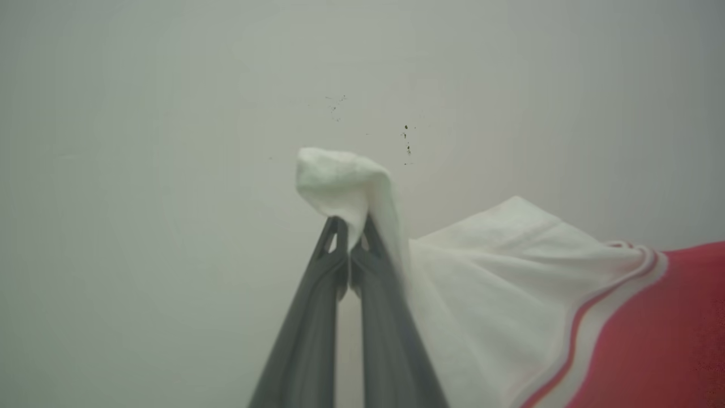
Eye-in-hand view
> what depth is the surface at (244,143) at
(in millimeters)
Roughly 377 millimeters
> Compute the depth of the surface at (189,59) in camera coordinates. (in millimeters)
Roughly 352 millimeters
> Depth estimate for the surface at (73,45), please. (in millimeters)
Roughly 317 millimeters
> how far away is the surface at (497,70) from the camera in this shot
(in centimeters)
Roughly 45.1 centimeters
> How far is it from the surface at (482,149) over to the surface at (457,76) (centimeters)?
Roughly 12.4 centimeters
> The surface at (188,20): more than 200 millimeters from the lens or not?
Yes
